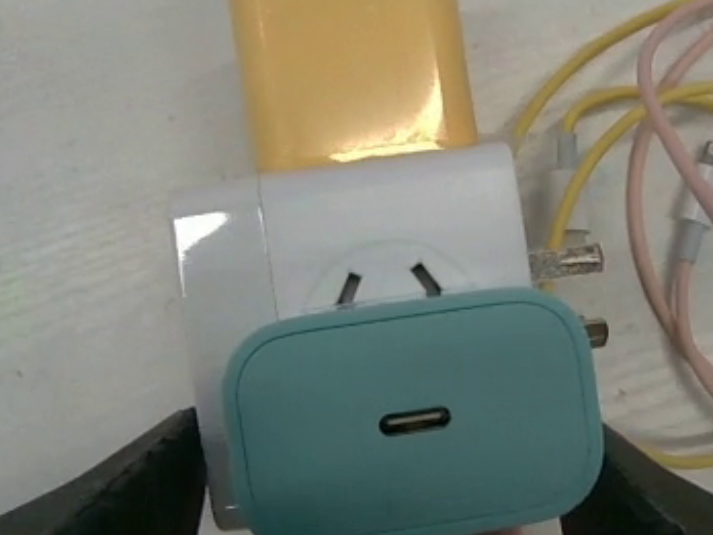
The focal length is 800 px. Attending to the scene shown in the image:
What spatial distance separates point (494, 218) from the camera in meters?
0.131

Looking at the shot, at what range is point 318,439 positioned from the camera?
9.1cm

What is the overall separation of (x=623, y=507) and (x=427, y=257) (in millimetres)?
51

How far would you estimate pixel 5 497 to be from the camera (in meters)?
0.192

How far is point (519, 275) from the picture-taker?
0.426ft

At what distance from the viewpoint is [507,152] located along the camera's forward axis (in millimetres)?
133

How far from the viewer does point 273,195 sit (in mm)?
132

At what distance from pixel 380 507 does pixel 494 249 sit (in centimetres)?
5.4

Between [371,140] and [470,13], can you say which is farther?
[470,13]

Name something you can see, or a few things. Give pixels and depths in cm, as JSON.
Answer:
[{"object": "white socket cube", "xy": [375, 228], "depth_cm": 13.1}]

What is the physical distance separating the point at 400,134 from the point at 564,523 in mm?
74

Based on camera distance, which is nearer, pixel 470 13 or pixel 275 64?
pixel 275 64

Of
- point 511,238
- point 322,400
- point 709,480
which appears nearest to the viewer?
point 322,400

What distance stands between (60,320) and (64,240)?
0.019 metres

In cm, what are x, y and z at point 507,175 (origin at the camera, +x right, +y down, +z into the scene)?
(2.5, -1.5, 13.1)

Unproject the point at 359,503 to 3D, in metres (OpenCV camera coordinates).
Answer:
(0.000, 0.027, 0.091)

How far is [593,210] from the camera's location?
19.0cm

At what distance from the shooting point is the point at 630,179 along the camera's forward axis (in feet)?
0.623
